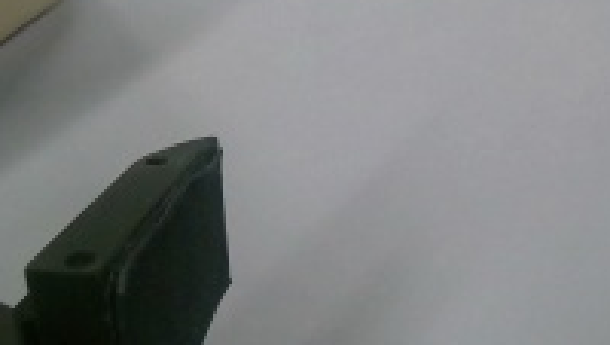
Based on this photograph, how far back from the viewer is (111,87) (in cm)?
19.3

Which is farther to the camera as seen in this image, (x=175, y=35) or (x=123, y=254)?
(x=175, y=35)

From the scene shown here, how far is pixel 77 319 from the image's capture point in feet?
0.236

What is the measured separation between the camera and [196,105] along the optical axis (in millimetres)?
192

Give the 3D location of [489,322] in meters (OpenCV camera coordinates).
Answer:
(0.048, 0.039, 0.166)

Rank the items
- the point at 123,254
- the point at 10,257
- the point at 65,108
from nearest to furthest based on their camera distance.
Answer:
the point at 123,254
the point at 10,257
the point at 65,108

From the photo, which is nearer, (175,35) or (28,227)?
(28,227)

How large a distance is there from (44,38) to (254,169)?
2.84 inches

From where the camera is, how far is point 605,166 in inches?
7.59

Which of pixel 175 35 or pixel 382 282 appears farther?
pixel 175 35

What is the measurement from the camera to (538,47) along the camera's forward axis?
0.703 ft

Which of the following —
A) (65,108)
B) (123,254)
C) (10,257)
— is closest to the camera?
(123,254)

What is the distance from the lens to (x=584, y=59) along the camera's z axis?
0.701 feet

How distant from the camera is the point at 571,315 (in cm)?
16.9

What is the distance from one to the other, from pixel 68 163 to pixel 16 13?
0.141ft

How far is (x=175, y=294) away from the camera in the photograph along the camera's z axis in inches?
3.41

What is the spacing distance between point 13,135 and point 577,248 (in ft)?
0.508

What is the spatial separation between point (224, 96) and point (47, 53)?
50 mm

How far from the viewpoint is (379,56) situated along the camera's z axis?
8.12 inches

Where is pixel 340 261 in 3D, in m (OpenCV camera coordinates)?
(0.010, 0.023, 0.172)

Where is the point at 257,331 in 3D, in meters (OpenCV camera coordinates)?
(-0.011, 0.038, 0.162)

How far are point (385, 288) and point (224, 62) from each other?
0.270ft

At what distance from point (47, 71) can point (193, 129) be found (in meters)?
0.044
